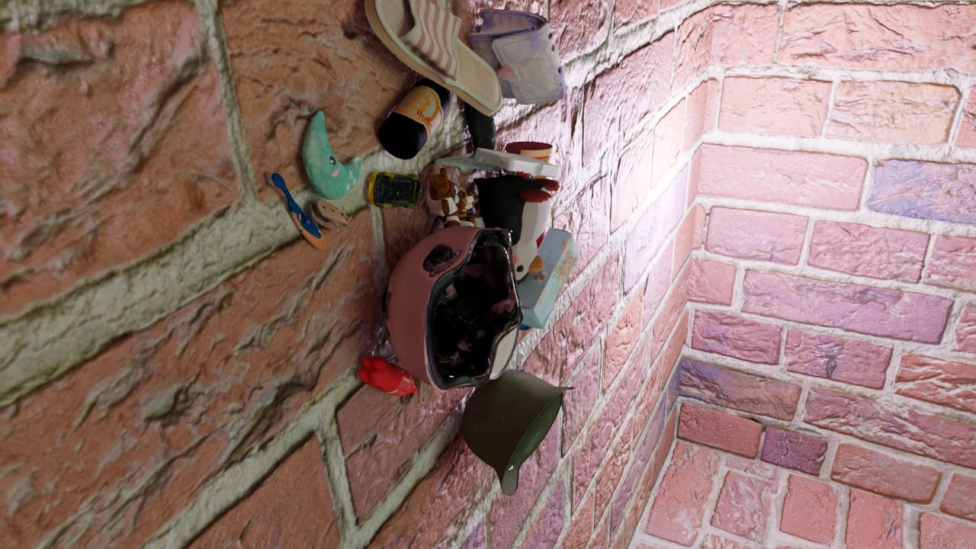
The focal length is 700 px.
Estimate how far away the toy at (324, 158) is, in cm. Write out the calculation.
Edge pixels: (304, 135), (351, 191)
Physical size across the line of sight ≈ 8.6 cm
Size in pixels = √((351 − 304)² + (191 − 135)²) = 73 px
Depth = focal length × physical size / size in pixels = 700 × 8.6 / 73 = 82.5 cm
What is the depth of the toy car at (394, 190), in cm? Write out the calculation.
Edge pixels: (367, 190), (422, 190)
Physical size across the line of sight ≈ 7.5 cm
Size in pixels = 422 − 367 = 55 px
Depth = focal length × physical size / size in pixels = 700 × 7.5 / 55 = 95.5 cm
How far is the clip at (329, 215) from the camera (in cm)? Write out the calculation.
Edge pixels: (311, 202), (346, 225)
Physical size across the line of sight ≈ 5.0 cm
Size in pixels = √((346 − 311)² + (225 − 202)²) = 42 px
Depth = focal length × physical size / size in pixels = 700 × 5.0 / 42 = 83.3 cm
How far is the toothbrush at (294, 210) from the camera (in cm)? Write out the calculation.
Edge pixels: (268, 173), (323, 249)
Physical size across the line of sight ≈ 10.8 cm
Size in pixels = √((323 − 268)² + (249 − 173)²) = 94 px
Depth = focal length × physical size / size in pixels = 700 × 10.8 / 94 = 80.4 cm
